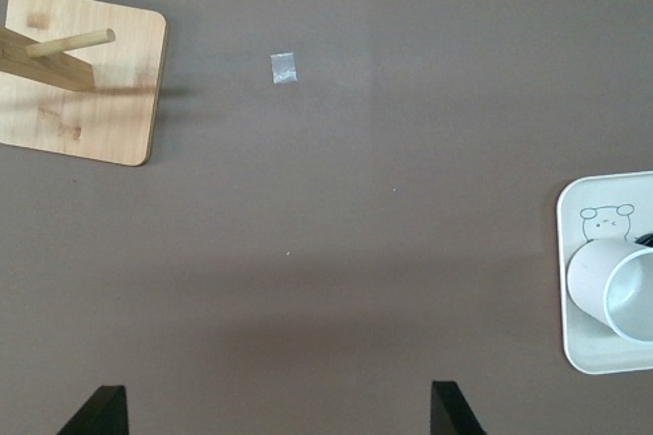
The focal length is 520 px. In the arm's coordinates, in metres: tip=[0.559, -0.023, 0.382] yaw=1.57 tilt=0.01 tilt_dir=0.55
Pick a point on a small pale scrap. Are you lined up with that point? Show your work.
Small pale scrap: pixel (282, 61)
Where the gripper would land: (303, 223)
Offset right in the picture ≈ -0.018 m
Offset up in the picture ≈ 0.170 m
Picture right, in the arm's axes = (cos(yaw), sin(yaw)) = (cos(1.57), sin(1.57)) = (0.001, 1.000)
Picture up, in the arm's axes = (-sin(yaw), cos(yaw)) = (-1.000, 0.001)
Move = offset right × picture right + offset up × picture up = -0.018 × (0.001, 1.000) + 0.170 × (-1.000, 0.001) = (-0.170, -0.018) m
Goal = tip + move = (0.559, -0.023) + (-0.170, -0.018) = (0.389, -0.041) m
Length of the move = √((-0.170)² + (-0.018)²) = 0.171 m
Lined up (within 0.02 m)? 0.171 ≥ 0.02, so no
